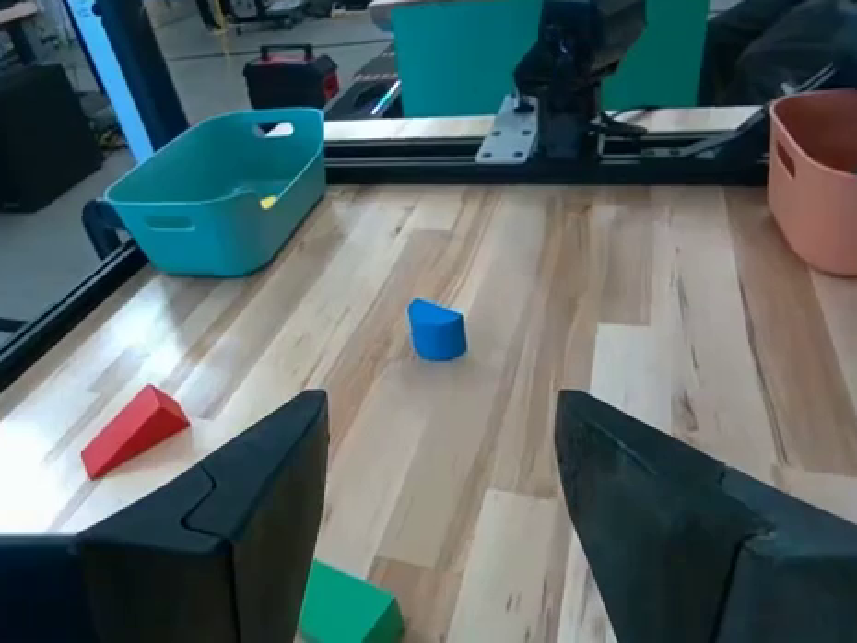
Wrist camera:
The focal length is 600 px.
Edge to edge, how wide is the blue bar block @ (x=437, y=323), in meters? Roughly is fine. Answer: The blue bar block @ (x=437, y=323): about 0.03 m.
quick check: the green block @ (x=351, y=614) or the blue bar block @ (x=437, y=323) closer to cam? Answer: The green block, it seems.
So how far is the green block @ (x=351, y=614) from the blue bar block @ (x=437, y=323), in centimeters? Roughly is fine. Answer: Straight line: 18 cm.
